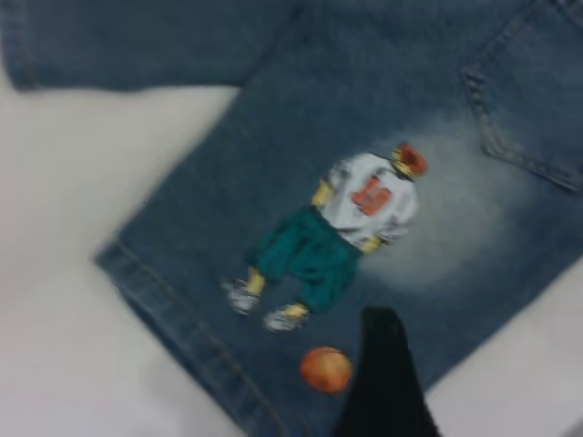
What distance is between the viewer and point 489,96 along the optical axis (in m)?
0.402

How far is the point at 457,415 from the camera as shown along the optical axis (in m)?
0.083

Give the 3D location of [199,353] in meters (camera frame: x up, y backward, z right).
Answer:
(-0.077, -0.334, -0.058)

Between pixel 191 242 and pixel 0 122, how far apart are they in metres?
0.145

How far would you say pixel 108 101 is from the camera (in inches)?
14.50

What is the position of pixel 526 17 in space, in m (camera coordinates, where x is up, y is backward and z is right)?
(0.155, -0.420, 0.170)

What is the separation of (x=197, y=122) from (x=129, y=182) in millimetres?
60

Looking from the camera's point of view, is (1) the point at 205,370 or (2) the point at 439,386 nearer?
(2) the point at 439,386

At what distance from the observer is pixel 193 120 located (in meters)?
0.373

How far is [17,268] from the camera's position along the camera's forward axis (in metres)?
0.336

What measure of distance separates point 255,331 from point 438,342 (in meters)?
0.116

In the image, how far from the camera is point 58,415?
32.1 cm

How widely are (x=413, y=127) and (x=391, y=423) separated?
32.7 centimetres

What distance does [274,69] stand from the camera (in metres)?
0.376

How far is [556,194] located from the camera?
39.1 centimetres

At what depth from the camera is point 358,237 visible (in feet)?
1.180

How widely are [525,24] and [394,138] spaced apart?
143 millimetres

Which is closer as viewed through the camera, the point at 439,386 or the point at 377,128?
the point at 439,386

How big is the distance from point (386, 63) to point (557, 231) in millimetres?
165

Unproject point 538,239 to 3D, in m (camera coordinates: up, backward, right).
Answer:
(-0.010, -0.381, 0.163)
